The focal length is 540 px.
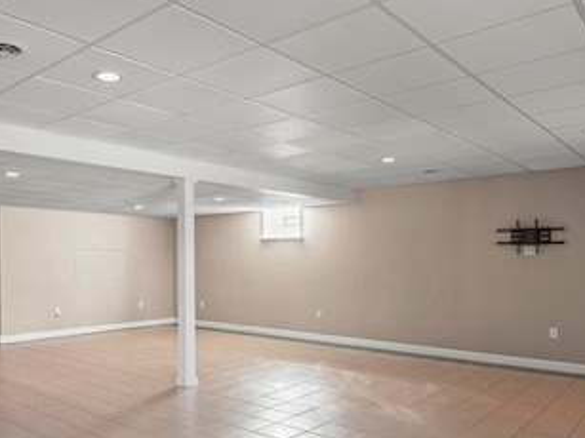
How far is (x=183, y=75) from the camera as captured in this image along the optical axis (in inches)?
130

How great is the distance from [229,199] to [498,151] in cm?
399

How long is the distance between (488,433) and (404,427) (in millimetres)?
652

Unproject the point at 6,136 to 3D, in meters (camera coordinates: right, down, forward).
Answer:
(-2.33, -0.68, 4.18)

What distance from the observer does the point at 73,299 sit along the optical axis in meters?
9.84

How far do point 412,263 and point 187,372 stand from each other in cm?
404

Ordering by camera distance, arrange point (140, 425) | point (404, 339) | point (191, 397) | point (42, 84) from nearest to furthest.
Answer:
point (42, 84)
point (140, 425)
point (191, 397)
point (404, 339)

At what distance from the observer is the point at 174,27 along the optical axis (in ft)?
8.75

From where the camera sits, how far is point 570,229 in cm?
732

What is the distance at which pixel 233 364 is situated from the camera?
23.8 ft

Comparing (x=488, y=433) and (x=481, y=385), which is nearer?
(x=488, y=433)

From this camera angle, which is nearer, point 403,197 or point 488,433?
point 488,433

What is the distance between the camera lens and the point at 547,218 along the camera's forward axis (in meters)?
7.48

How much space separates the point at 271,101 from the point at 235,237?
6996mm

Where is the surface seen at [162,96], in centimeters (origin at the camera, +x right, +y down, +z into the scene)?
(-90, -83, 368)

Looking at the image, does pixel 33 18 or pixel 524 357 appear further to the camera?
pixel 524 357

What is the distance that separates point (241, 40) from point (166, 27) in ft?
1.31

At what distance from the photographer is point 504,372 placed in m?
7.03

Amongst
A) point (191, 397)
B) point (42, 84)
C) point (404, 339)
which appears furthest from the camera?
point (404, 339)

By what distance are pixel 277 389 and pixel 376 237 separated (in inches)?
144

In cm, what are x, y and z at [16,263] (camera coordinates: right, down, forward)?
(-493, 79, 897)

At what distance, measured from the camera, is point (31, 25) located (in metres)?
2.55

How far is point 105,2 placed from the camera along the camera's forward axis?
2380 mm
